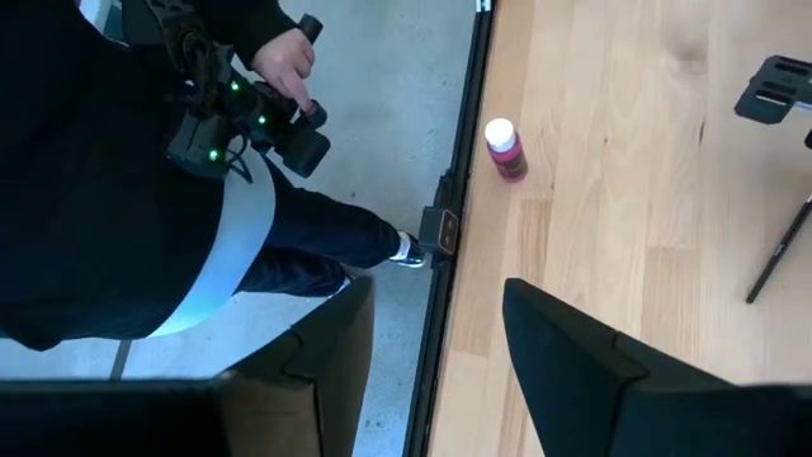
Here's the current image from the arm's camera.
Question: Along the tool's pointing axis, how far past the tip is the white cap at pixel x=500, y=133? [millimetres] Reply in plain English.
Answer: The fingertips would draw level with the white cap at pixel x=500, y=133 after a forward move of 306 millimetres.

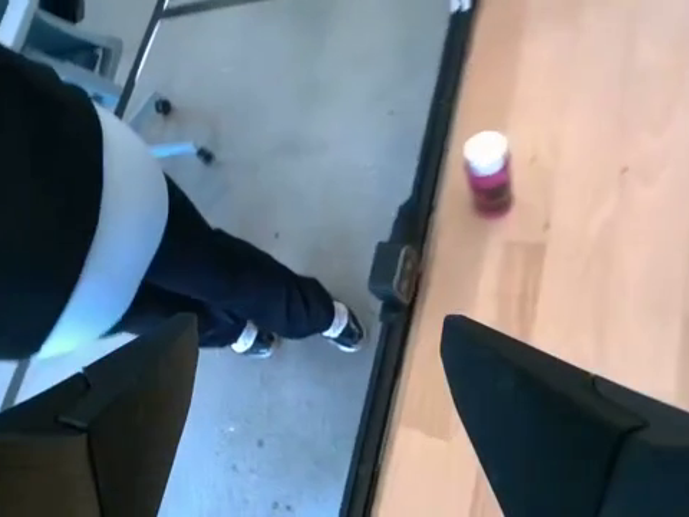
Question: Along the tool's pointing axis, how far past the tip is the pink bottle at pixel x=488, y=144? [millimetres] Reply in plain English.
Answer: The fingertips would draw level with the pink bottle at pixel x=488, y=144 after a forward move of 257 millimetres.

